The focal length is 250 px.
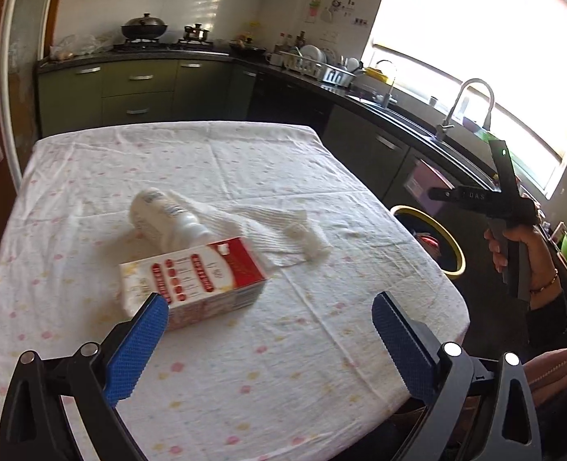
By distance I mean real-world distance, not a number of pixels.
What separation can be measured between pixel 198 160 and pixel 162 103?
4.206 ft

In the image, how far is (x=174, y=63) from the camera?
3.815 feet

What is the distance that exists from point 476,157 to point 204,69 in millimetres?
1686

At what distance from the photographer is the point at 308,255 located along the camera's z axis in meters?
0.292

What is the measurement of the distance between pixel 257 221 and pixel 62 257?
0.746 feet

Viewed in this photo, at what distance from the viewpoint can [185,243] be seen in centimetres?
20.8

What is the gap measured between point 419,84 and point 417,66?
125 mm

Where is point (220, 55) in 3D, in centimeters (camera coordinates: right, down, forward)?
(-38.9, -113.4, 131.0)

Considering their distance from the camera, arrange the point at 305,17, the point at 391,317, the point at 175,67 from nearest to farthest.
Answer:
the point at 391,317, the point at 175,67, the point at 305,17

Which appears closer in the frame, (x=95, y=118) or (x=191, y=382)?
(x=191, y=382)

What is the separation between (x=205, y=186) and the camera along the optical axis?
33.4cm

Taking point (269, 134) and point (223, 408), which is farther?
point (269, 134)

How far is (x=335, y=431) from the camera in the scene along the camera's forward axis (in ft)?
0.497

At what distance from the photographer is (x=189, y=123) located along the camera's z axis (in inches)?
16.89

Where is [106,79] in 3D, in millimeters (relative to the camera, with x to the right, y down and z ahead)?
(-964, -840, 949)

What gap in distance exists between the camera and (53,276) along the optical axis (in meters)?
0.163

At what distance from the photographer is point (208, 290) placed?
0.592 feet

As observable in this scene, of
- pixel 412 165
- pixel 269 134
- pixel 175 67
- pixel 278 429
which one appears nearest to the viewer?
pixel 278 429

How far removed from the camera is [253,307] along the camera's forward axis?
222 millimetres

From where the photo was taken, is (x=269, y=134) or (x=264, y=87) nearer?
(x=269, y=134)

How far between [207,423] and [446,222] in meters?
0.942

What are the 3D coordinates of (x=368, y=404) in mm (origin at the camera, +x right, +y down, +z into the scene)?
(78, 152, 175)

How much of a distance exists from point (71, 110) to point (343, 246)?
1.540m
